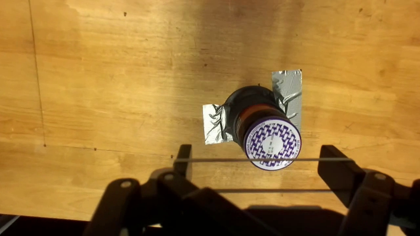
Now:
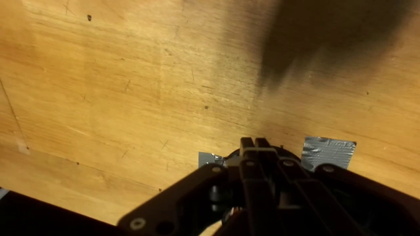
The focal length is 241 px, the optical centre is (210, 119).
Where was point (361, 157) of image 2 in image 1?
[307, 80]
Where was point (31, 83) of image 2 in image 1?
[67, 73]
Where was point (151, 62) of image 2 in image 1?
[166, 38]
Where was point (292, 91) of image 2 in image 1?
[256, 42]
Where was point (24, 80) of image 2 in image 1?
[61, 72]
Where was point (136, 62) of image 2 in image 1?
[155, 39]
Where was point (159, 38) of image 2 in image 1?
[172, 20]
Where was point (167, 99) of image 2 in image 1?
[177, 64]
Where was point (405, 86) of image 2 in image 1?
[313, 26]
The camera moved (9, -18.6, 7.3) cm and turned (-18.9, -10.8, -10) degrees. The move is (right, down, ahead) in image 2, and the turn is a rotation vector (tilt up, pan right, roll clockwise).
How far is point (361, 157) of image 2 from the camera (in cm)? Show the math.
In image 1: (307, 80)
Lens distortion: small
Without the rotation = (307, 80) rotated by (18.9, 10.8, 10) degrees = (395, 8)
Disparity in y = 8 - 157 = -149 px
Pixels from centre = 8 - 119 = -111 px
Depth = (focal length * move down - pixels from centre * move ahead) / disparity = (241 * (-18.6) - (-111) * 7.3) / (-149) = (-4482.6 - (-810.3)) / (-149) = -3672.3 / (-149) = 24.6 cm
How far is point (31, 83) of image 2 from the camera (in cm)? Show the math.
In image 1: (67, 73)
Lens distortion: small
Without the rotation = (67, 73) rotated by (18.9, 10.8, 10) degrees = (125, -32)
Disparity in y = -32 - 83 = -115 px
Pixels from centre = -32 - 119 = -151 px
Depth = (focal length * move down - pixels from centre * move ahead) / disparity = (241 * (-18.6) - (-151) * 7.3) / (-115) = (-4482.6 - (-1102.3)) / (-115) = -3380.3 / (-115) = 29.4 cm
